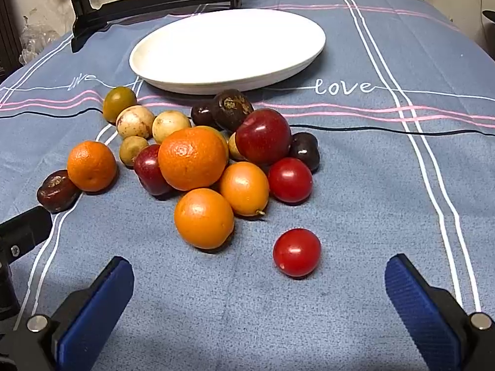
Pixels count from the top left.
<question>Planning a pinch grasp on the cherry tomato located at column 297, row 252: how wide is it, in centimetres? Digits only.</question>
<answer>3.0</answer>
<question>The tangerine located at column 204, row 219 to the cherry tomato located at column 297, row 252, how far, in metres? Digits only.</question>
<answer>0.059</answer>
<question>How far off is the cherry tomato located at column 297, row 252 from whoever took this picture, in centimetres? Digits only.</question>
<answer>17.0</answer>
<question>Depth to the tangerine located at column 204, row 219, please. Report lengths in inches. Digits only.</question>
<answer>7.1</answer>
